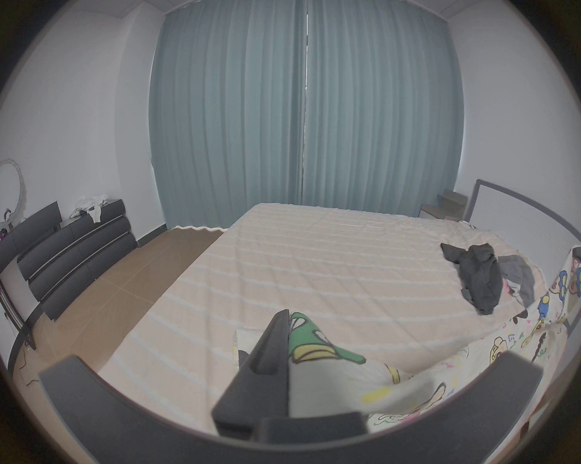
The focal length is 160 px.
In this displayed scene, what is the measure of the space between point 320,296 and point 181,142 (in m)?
1.800

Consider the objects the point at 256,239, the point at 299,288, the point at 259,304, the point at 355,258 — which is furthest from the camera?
the point at 256,239

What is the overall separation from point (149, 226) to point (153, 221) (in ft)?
0.259

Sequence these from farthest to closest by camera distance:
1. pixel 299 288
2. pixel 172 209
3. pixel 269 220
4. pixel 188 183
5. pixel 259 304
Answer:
1. pixel 172 209
2. pixel 188 183
3. pixel 269 220
4. pixel 299 288
5. pixel 259 304

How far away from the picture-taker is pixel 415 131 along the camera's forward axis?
1.016 m

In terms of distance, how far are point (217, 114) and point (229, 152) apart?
37.7 cm

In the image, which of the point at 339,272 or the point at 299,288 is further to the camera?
the point at 339,272

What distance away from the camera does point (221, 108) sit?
3.598 feet

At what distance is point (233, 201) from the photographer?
150.1cm

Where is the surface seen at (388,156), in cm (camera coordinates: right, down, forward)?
(85.7, -66.3, 114.4)

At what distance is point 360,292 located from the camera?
0.420 m

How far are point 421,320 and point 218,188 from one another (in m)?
1.713

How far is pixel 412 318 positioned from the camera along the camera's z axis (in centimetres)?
31.9

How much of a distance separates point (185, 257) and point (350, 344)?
1.466 meters

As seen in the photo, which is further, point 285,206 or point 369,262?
point 285,206

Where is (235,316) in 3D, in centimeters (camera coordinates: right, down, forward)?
(-13.4, 20.8, 34.5)

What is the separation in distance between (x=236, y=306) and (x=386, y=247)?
2.164ft

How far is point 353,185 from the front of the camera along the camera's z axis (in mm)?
1304

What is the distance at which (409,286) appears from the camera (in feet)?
1.399

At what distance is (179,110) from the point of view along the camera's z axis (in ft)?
3.583

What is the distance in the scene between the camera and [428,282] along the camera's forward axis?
1.419 feet

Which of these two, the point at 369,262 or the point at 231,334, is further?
the point at 369,262

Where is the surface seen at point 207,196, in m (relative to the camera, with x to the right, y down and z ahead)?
(-0.869, -0.370, 1.510)
